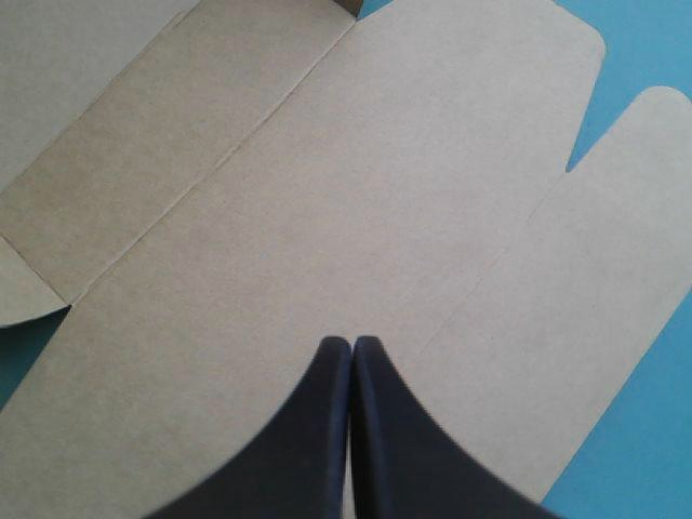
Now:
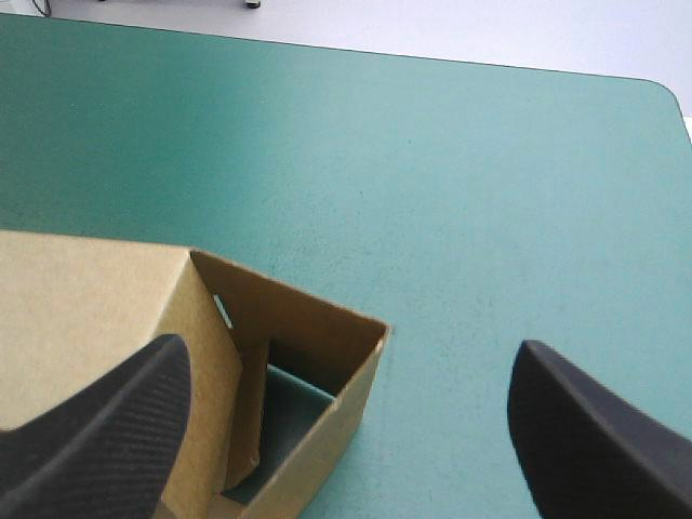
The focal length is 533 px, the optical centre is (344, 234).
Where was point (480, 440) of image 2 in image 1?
[550, 229]
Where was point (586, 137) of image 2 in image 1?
out of view
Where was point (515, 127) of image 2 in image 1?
out of view
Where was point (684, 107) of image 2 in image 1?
out of view
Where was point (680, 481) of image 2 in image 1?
on the gripper
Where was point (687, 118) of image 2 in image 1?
out of view
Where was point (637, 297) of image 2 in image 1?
out of view
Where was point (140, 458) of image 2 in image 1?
on the gripper
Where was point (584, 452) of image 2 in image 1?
on the gripper
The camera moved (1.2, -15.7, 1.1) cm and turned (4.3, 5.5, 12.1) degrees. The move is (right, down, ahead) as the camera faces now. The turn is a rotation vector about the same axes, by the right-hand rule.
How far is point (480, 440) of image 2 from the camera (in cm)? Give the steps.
Same point in image 1: (550, 229)
Lens distortion: small
With the camera's turn undone = (550, 229) rotated by (-4.3, -5.5, -12.1) degrees = (492, 232)
Shift in y = 232 - 440 = -208 px
Pixels from centre = 232 - 234 = -2 px
Depth = (focal length * move down - pixels from centre * move ahead) / shift = (533 * (-15.7) - (-2) * 1.1) / (-208) = (-8368.1 - (-2.2)) / (-208) = -8365.9 / (-208) = 40.2 cm
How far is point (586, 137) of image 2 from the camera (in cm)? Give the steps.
Same point in image 1: out of view, so can't triangulate
Depth by eye ~ 59.1 cm
